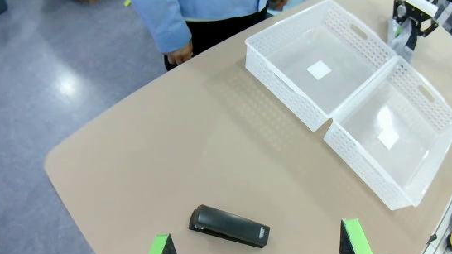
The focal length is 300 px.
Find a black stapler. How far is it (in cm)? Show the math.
Pixel: (229, 227)
Endpoints: (191, 216), (268, 236)
Size in pixels = √((268 - 191)² + (236 - 216)²) = 80 px
Actual size ≈ 11.6 cm
Depth = focal length × actual size / size in pixels = 300 × 11.6 / 80 = 43.5 cm
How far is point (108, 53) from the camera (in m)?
1.698
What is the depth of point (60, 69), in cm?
160.9
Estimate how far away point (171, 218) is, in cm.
45.5
